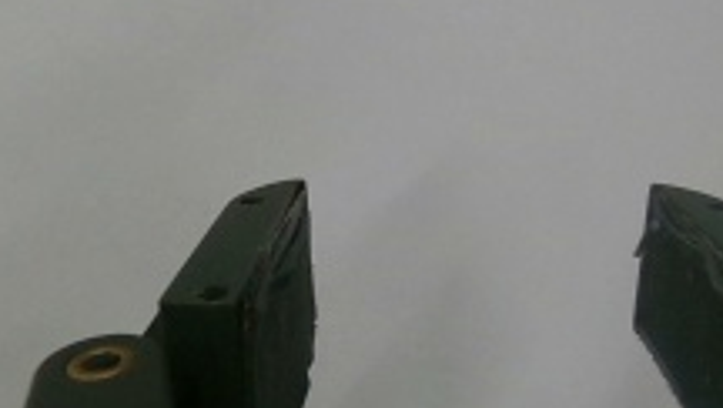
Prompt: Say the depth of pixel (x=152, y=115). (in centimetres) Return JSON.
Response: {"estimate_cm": 18.0}

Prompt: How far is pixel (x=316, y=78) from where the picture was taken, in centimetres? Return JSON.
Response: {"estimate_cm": 18.7}

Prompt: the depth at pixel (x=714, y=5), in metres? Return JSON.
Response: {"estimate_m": 0.208}

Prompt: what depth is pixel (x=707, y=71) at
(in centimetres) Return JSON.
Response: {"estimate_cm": 19.6}

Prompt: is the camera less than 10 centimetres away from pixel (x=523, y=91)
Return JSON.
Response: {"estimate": false}

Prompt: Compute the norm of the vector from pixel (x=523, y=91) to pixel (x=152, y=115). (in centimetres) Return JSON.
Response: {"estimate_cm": 9.3}

